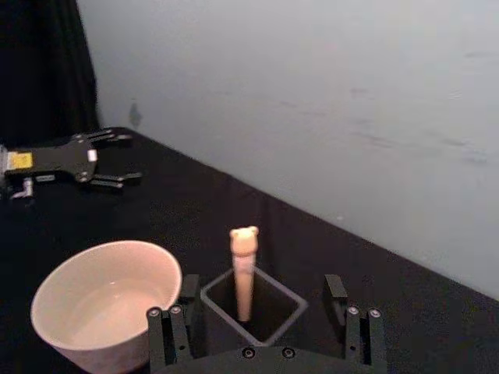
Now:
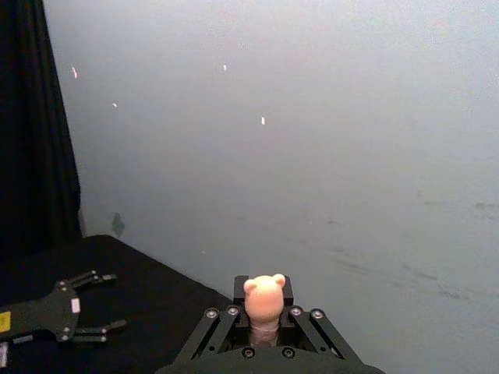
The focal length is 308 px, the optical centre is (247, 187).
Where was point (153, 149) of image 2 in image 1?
[168, 24]
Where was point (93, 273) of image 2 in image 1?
[109, 132]
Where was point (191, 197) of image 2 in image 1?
[208, 76]
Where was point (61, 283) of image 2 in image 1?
[78, 136]
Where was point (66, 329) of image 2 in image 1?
[84, 173]
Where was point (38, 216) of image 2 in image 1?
[57, 107]
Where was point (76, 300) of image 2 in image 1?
[92, 151]
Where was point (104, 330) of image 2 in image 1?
[120, 179]
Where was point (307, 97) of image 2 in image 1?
out of view
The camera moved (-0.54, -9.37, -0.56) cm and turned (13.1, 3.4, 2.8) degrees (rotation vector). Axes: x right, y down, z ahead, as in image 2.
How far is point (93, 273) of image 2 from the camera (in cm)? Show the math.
In image 1: (109, 132)
Lens distortion: small
Corrected for the turn = (109, 132) rotated by (-13.1, -3.4, -2.8) degrees = (87, 210)
Shift in y = 210 - 273 = -63 px
Pixels from centre = 210 - 187 = 23 px
Depth = (focal length × move down - pixels from centre × move ahead) / shift = (308 × (-9.37) - 23 × (-0.56)) / (-63) = (-2885.96 - (-12.88)) / (-63) = -2873.08 / (-63) = 45.6 cm
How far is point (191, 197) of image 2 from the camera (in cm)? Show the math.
In image 1: (208, 76)
Lens distortion: small
Corrected for the turn = (208, 76) rotated by (-13.1, -3.4, -2.8) degrees = (188, 152)
Shift in y = 152 - 197 = -45 px
Pixels from centre = 152 - 187 = -35 px
Depth = (focal length × move down - pixels from centre × move ahead) / shift = (308 × (-9.37) - (-35) × (-0.56)) / (-45) = (-2885.96 - 19.6) / (-45) = -2905.56 / (-45) = 64.6 cm
